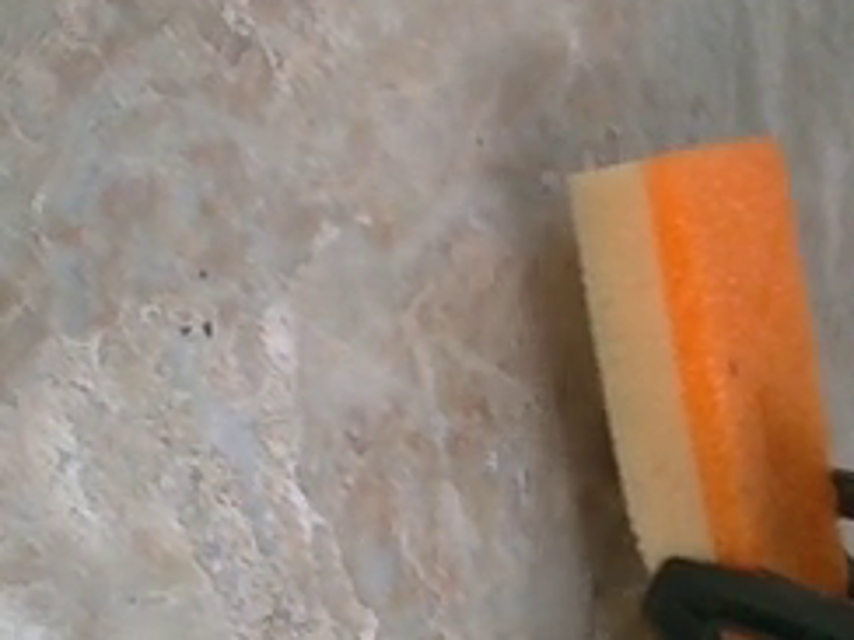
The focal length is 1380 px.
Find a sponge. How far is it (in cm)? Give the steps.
Location: (698, 299)
Opposite edges: (674, 154), (740, 565)
Apparent span = √((740 - 674)² + (565 - 154)²) = 416 px
True span ≈ 7.5 cm
Depth = focal length · true span / apparent span = 1380 · 7.5 / 416 = 24.9 cm
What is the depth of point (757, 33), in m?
0.363
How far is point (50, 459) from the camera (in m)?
0.180
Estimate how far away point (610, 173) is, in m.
0.241
